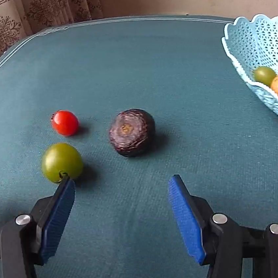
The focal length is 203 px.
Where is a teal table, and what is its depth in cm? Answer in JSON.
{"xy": [134, 217], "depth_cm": 14.1}
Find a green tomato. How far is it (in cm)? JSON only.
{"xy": [62, 162], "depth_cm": 15.2}
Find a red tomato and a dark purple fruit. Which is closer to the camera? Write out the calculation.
Red tomato: at (64, 123), depth ≈ 19.5 cm
Dark purple fruit: at (132, 132), depth ≈ 16.8 cm
Compare the depths: 16.8 < 19.5
Closer to the camera: dark purple fruit
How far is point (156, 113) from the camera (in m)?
0.208
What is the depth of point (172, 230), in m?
0.129
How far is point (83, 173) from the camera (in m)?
0.175
